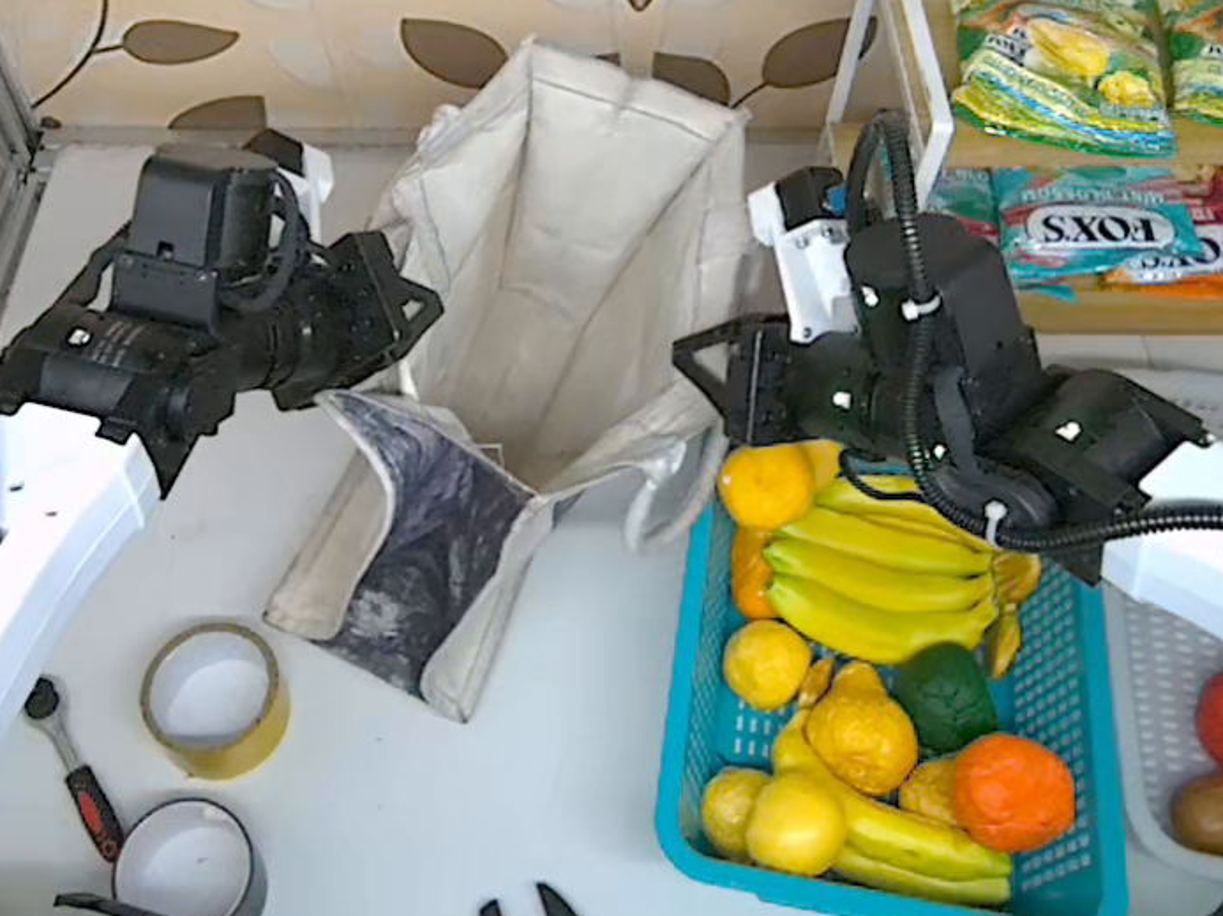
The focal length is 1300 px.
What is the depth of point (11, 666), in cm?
45.7
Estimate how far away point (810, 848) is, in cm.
74.0
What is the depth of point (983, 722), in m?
0.82
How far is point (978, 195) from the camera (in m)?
0.93
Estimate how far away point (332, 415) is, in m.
0.70
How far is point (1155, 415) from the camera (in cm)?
56.0
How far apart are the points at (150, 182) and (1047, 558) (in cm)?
42.9
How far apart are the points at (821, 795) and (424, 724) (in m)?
0.27
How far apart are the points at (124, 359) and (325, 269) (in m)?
0.17
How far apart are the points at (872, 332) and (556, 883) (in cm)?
44.0
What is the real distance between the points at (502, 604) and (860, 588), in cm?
24.9
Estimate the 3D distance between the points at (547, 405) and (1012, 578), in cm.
35.6
